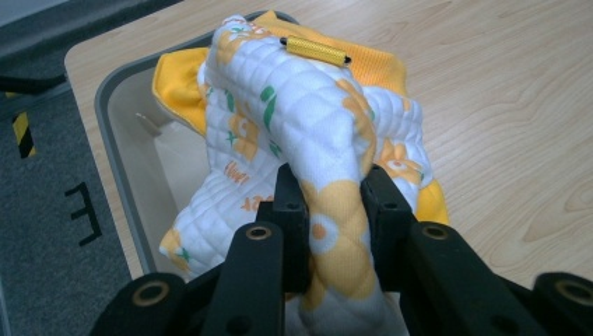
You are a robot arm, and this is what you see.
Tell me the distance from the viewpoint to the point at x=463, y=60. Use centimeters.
36.6 centimeters
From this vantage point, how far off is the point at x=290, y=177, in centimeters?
9.6 centimeters
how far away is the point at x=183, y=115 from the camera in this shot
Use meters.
0.180 meters
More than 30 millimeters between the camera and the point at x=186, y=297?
yes
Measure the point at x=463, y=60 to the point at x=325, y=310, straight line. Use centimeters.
38.5 centimeters
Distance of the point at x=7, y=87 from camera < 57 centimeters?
no
